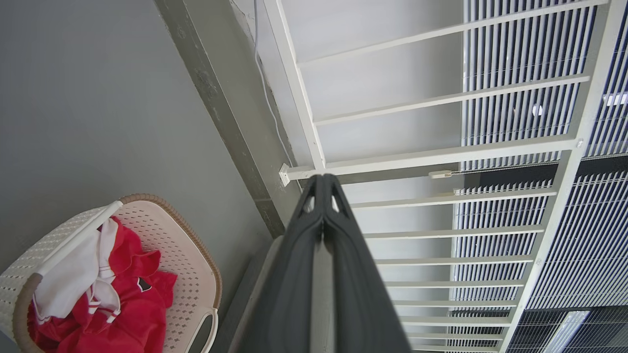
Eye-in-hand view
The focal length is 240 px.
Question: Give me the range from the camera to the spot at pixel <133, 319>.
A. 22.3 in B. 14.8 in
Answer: B

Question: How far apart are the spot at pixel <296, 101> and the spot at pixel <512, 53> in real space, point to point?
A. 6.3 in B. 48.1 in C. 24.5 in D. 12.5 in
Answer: C

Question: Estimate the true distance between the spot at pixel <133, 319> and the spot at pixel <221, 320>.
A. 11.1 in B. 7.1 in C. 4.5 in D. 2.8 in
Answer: A

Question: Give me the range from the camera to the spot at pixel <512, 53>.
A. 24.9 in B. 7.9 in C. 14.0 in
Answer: A

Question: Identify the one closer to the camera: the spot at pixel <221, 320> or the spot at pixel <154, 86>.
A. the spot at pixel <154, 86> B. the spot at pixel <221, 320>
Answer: A

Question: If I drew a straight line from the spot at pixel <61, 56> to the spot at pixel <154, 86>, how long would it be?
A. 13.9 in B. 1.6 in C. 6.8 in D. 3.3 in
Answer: C

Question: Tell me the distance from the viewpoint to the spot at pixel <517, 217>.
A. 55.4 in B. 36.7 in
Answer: B

